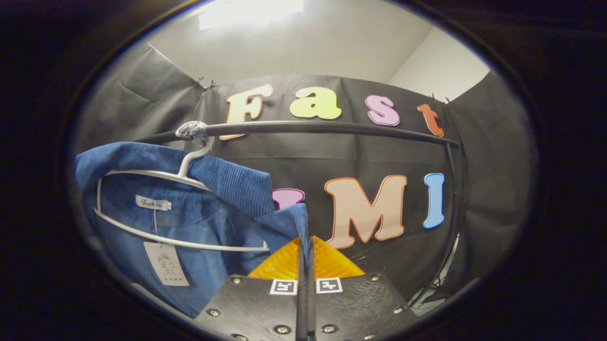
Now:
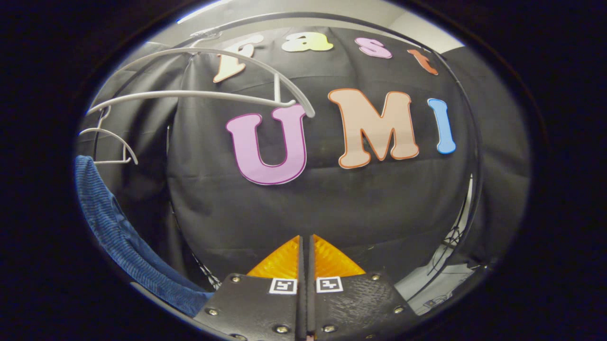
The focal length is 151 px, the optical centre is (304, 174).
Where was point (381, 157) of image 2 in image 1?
[365, 240]
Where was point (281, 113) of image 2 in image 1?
[279, 196]
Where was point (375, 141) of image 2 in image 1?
[361, 227]
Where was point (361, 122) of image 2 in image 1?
[351, 213]
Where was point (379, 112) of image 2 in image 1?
[371, 201]
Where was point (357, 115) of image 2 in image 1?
[349, 207]
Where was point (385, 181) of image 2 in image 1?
[365, 259]
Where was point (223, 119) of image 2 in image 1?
hidden
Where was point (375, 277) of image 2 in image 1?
on the gripper
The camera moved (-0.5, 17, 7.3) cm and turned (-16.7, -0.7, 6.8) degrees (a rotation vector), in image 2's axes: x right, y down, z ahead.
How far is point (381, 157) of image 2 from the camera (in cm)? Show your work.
Same point in image 1: (365, 240)
Lens distortion: too large to triangulate
Estimated depth ≈ 47.0 cm
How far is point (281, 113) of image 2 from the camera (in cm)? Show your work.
Same point in image 1: (279, 196)
Lens distortion: too large to triangulate
Estimated depth ≈ 45.5 cm
